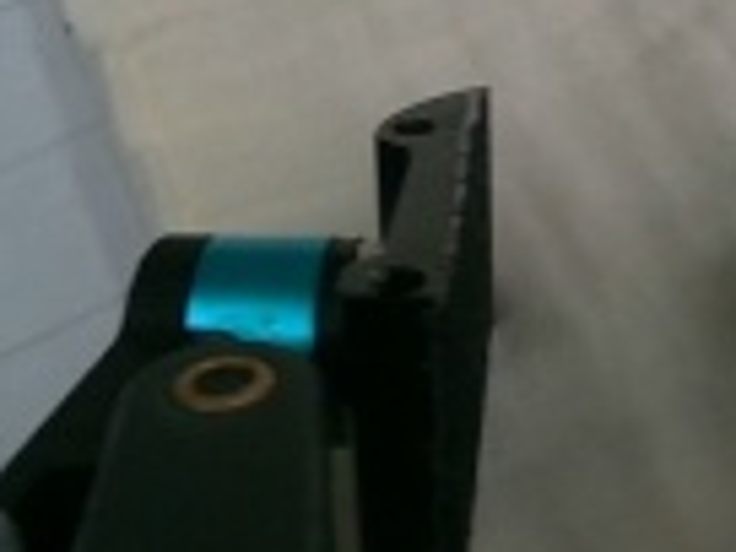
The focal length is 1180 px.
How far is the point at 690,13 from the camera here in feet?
0.387

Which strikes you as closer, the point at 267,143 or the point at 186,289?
the point at 186,289

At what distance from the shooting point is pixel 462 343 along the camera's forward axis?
0.077 meters

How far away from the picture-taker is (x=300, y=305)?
78mm

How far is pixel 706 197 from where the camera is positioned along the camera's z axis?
11.0 cm

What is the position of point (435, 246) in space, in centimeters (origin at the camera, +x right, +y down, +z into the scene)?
(0.4, -0.2, 7.4)

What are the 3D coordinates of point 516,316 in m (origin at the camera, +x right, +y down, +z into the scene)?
(0.014, 0.004, 0.109)

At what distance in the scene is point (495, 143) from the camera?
0.116 m

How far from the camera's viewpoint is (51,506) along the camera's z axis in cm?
7.2

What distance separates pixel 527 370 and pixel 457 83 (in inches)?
1.23

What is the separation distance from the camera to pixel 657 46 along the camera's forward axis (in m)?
0.117

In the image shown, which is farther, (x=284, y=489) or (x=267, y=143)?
(x=267, y=143)

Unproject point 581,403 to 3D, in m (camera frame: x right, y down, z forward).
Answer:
(0.019, 0.011, 0.105)

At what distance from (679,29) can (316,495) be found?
75 millimetres

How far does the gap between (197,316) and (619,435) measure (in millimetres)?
42

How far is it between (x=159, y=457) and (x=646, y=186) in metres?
0.063

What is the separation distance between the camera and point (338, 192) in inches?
4.61

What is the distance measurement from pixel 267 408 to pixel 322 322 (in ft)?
0.035

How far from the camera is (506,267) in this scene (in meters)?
0.111

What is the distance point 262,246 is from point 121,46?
5.5 cm
